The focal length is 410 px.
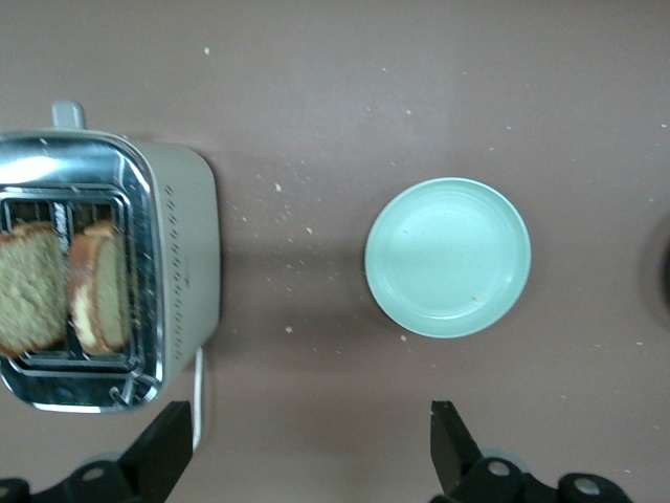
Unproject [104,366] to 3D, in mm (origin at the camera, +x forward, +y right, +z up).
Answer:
(358, -208, -98)

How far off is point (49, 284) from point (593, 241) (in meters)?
0.597

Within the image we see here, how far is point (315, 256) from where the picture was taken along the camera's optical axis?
0.519 m

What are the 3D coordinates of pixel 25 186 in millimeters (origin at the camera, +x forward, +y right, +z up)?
(325, -253, 57)

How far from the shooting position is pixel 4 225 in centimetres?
33.4

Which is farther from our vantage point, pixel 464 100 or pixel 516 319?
pixel 516 319

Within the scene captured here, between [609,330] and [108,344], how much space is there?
583mm

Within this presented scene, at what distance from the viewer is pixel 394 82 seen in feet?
1.563

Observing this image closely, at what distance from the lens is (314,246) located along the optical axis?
51.6 centimetres

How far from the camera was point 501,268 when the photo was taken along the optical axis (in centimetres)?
50.6

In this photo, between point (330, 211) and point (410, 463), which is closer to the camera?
point (330, 211)

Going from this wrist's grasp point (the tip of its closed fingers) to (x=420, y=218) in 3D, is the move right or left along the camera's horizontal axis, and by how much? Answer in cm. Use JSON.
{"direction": "right", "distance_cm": 11.2}

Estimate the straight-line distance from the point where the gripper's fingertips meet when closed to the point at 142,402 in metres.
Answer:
0.277

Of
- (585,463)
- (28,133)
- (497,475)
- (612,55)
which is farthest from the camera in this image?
(585,463)

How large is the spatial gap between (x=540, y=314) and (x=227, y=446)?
18.41 inches

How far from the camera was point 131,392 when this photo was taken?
1.198ft

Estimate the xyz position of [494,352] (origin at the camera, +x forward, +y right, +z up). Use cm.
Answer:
(54.0, 20.9, -12.9)

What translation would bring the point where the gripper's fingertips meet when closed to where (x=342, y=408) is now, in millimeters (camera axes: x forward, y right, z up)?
(395, 17, -148)

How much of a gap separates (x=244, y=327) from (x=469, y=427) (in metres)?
0.340

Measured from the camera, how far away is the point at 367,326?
536 millimetres

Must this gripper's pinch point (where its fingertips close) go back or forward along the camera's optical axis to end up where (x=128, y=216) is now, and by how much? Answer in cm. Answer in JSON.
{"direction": "forward", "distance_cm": 16.6}

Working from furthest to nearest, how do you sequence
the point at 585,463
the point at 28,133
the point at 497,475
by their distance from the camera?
1. the point at 585,463
2. the point at 28,133
3. the point at 497,475

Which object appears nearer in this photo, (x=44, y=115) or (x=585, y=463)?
(x=44, y=115)

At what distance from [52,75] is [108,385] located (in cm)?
37.8

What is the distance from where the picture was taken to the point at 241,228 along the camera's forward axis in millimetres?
513

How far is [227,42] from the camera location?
47.1 cm

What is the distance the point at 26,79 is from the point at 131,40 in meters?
0.138
